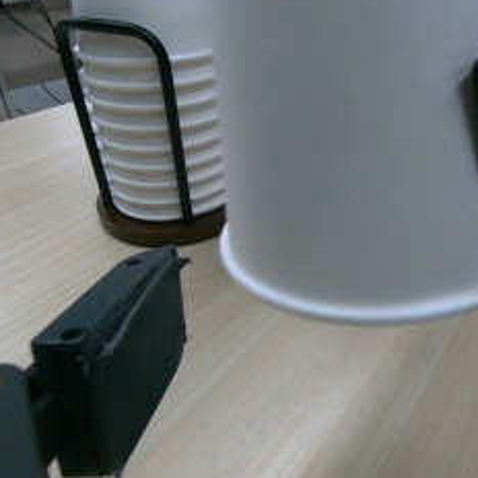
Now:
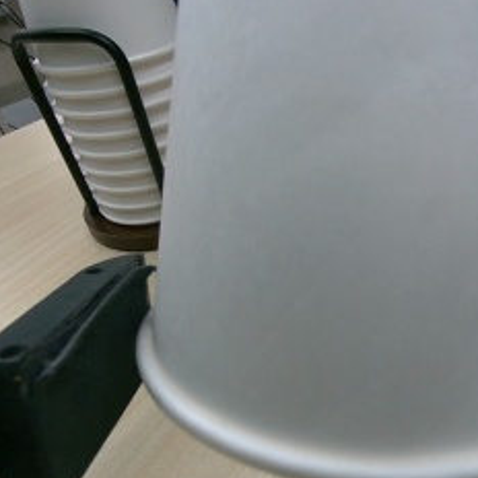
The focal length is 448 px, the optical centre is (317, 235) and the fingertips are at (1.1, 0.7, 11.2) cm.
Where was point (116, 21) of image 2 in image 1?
[163, 19]
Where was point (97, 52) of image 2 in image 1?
[140, 47]
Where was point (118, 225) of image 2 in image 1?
[132, 219]
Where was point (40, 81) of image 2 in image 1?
[76, 67]
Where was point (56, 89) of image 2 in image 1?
[91, 77]
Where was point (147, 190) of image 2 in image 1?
[167, 187]
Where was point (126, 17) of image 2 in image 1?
[173, 17]
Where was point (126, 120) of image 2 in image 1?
[158, 116]
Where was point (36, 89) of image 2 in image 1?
[71, 74]
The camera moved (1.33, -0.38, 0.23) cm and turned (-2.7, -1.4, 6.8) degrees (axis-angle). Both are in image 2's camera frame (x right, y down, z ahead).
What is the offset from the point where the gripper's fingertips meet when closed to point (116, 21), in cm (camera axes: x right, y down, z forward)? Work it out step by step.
Match in image 1: (163, 19)
Lens distortion: small
With the camera's turn undone = (163, 19) rotated by (2.7, 1.4, -6.8) degrees = (146, 14)
Parallax in x = 146 − 116 = 30 px
Pixels from centre = 146 − 317 = -171 px
Depth = (focal length × move right − pixels from centre × move ahead) ÷ parallax = (448 × 1.33 − (-171) × 0.23) ÷ 30 = (595.84 − (-39.33)) ÷ 30 = 635.17 ÷ 30 = 21.2 cm
Right of the camera = (x − centre x) × depth ÷ focal length = (116 − 317) × 21.2 ÷ 448 = -9.5 cm
Down from the camera = (y − centre y) × depth ÷ focal length = (21 − 235) × 21.2 ÷ 448 = -10.1 cm
Offset = (right, down, depth) − fingertips = (-9.5, -10.1, 21.2) − (1.1, 0.7, 11.2) = (-10.6, -10.8, 10.0) cm
Is that point where the fingertips would close? no
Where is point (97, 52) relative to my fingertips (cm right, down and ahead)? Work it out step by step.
Match in image 1: (140, 47)
Lens distortion: small
With the camera's turn undone = (140, 47) rotated by (2.7, 1.4, -6.8) degrees = (127, 46)
Parallax in x = 127 − 97 = 30 px
Pixels from centre = 127 − 317 = -190 px
Depth = (focal length × move right − pixels from centre × move ahead) ÷ parallax = (448 × 1.33 − (-190) × 0.23) ÷ 30 = (595.84 − (-43.7)) ÷ 30 = 639.54 ÷ 30 = 21.3 cm
Right of the camera = (x − centre x) × depth ÷ focal length = (97 − 317) × 21.3 ÷ 448 = -10.5 cm
Down from the camera = (y − centre y) × depth ÷ focal length = (52 − 235) × 21.3 ÷ 448 = -8.7 cm
Offset = (right, down, depth) − fingertips = (-10.5, -8.7, 21.3) − (1.1, 0.7, 11.2) = (-11.6, -9.4, 10.1) cm
Is that point where the fingertips would close? no
